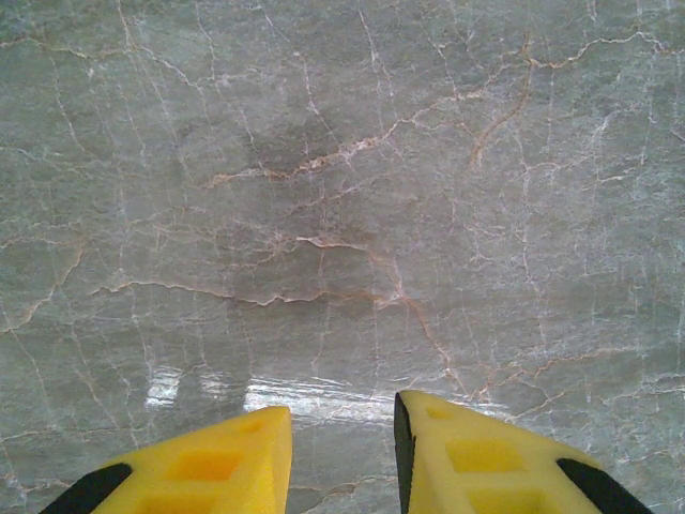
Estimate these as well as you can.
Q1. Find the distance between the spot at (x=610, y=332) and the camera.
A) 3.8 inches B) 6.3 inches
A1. B

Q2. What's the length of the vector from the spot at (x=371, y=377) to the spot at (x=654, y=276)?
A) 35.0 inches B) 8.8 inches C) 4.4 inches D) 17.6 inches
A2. C

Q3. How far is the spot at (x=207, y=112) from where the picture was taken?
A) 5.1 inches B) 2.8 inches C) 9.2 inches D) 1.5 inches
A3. A

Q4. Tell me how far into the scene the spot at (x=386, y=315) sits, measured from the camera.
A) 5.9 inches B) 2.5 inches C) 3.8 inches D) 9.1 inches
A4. A

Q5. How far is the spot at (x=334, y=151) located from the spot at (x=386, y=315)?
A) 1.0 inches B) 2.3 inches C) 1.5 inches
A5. B

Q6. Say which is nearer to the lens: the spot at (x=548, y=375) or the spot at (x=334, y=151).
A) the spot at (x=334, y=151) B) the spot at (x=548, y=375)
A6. A

